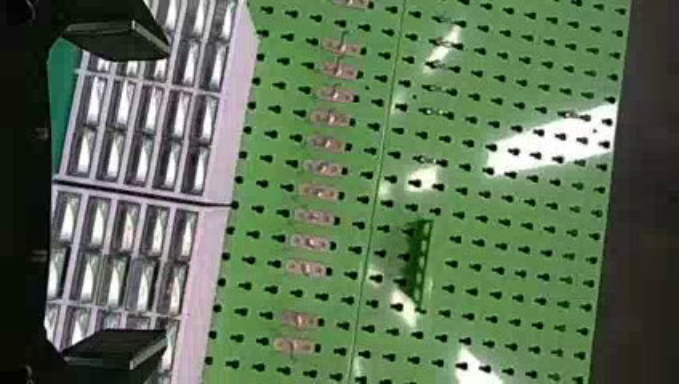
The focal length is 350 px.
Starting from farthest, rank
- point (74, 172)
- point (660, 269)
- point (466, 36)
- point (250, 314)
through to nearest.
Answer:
point (660, 269), point (466, 36), point (250, 314), point (74, 172)

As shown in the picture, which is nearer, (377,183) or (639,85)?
(377,183)

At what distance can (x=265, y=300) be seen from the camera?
0.663 metres

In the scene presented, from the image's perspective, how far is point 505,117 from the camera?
0.719 metres

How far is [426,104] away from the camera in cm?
70.6

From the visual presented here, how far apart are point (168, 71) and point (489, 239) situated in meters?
0.653

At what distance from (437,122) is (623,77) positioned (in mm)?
502

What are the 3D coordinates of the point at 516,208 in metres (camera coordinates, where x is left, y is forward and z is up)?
(-0.361, 0.710, -0.028)

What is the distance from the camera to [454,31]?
71.9cm

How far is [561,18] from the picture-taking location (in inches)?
29.06

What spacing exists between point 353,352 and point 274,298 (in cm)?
18.6

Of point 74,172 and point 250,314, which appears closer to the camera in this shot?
point 74,172

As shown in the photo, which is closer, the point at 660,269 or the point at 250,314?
the point at 250,314

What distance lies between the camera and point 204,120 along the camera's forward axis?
20.19 inches

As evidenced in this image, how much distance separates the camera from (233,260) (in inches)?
26.04

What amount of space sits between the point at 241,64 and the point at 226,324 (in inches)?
18.73

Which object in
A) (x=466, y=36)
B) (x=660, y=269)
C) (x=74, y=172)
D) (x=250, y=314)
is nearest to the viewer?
(x=74, y=172)

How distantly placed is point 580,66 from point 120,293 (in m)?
0.962

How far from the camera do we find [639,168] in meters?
0.808

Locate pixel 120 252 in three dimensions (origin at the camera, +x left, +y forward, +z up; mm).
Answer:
(319, 496, -82)

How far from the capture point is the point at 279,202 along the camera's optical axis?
0.674 metres

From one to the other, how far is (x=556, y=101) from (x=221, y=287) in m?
0.784

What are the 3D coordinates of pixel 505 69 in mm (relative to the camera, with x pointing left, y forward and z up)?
(-345, 724, 265)
